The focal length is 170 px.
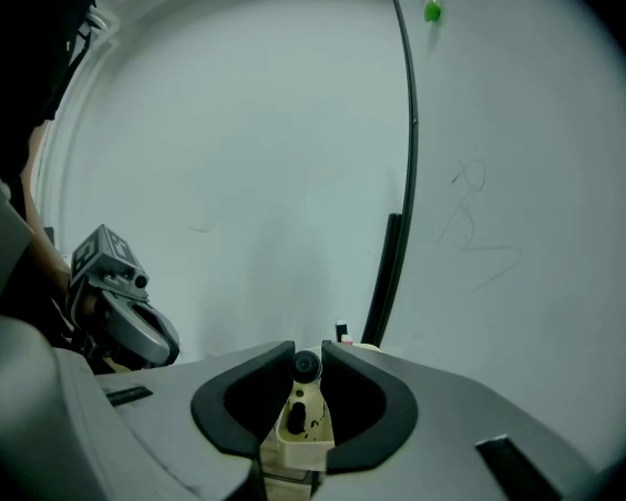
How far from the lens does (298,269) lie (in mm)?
632

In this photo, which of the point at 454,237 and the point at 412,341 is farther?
the point at 412,341

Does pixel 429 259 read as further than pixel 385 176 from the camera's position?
No

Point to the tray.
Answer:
(300, 431)

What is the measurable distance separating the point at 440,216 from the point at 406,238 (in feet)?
0.189

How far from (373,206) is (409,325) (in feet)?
1.719

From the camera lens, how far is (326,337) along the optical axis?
0.661m

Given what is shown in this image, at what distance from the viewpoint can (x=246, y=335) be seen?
0.691m

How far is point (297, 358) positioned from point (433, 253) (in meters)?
0.125

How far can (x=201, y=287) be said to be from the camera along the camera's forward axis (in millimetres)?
680

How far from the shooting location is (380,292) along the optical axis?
196 mm

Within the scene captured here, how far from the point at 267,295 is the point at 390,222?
58.5cm

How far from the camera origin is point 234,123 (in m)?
0.579

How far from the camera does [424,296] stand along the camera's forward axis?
11.7cm

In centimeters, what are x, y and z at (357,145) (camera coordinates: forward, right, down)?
(55.9, 16.4, -39.0)

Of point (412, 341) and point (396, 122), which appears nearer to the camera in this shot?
point (412, 341)

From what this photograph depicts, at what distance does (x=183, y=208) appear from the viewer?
2.103 ft

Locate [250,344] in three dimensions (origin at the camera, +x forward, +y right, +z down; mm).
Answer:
(695, -292, 439)
